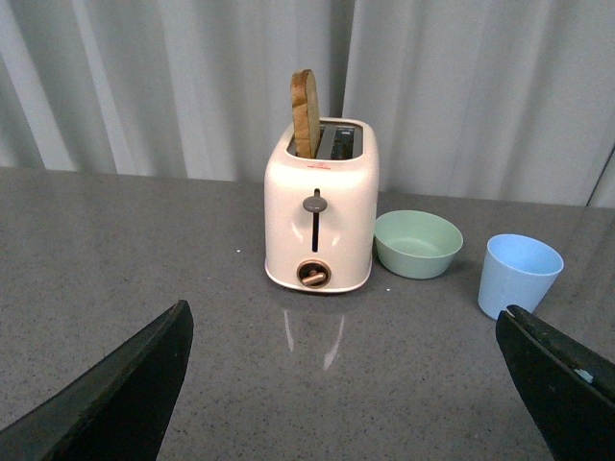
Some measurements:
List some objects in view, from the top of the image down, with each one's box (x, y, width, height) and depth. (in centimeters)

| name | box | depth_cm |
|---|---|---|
| grey curtain | [0, 0, 615, 207] | 61.6 |
| bread slice | [290, 69, 30, 89] | 40.7 |
| cream toaster | [264, 118, 116, 175] | 39.2 |
| green bowl | [375, 210, 88, 69] | 56.7 |
| light blue cup | [478, 234, 86, 85] | 41.4 |

